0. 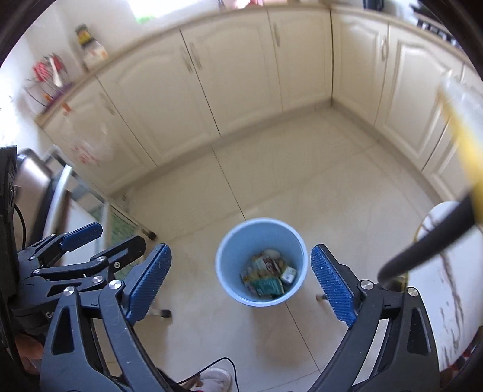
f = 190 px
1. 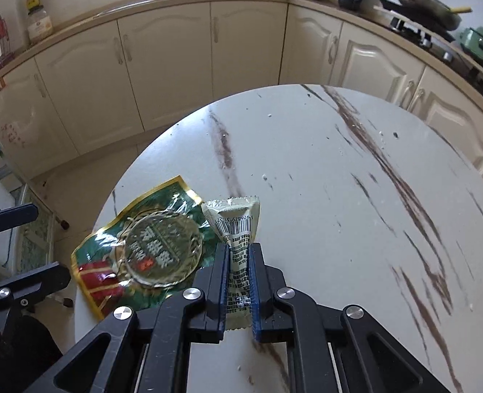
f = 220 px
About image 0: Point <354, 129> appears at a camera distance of ninety-seven centimetres.
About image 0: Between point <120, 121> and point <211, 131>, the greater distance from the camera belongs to point <211, 131>.
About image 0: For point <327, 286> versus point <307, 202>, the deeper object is point <307, 202>.
